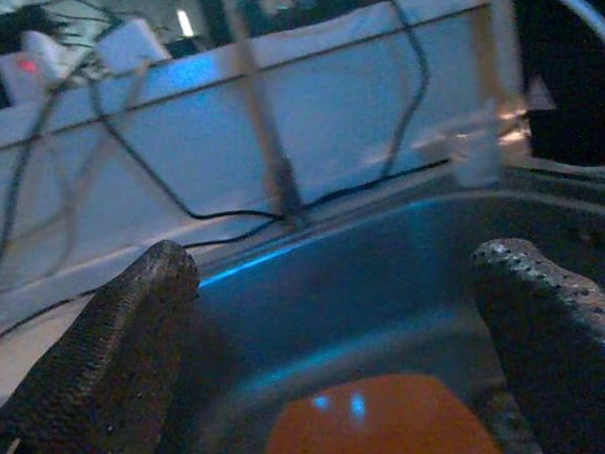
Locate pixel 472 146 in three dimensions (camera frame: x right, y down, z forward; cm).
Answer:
(20.7, -9.8, 53.2)

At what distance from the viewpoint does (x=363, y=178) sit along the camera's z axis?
63.1cm

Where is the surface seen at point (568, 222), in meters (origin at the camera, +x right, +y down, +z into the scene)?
(0.266, -0.005, 0.437)

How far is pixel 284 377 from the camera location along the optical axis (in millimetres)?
542

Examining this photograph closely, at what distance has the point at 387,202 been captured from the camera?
1.883 feet

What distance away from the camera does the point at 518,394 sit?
0.082 metres

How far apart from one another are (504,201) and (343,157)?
22.1 centimetres

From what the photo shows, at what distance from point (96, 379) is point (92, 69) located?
522 mm

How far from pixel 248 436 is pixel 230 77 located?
423 mm

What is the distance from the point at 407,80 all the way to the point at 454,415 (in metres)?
0.431

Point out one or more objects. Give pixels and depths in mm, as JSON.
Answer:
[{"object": "orange dish", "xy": [382, 435], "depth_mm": 398}]

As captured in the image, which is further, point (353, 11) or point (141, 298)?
point (353, 11)

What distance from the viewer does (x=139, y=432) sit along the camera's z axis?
0.230ft

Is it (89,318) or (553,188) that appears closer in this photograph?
(89,318)

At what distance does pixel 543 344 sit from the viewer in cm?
7.3

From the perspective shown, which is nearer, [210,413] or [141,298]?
[141,298]

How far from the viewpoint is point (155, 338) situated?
3.06 inches

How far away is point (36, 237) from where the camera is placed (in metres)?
0.525
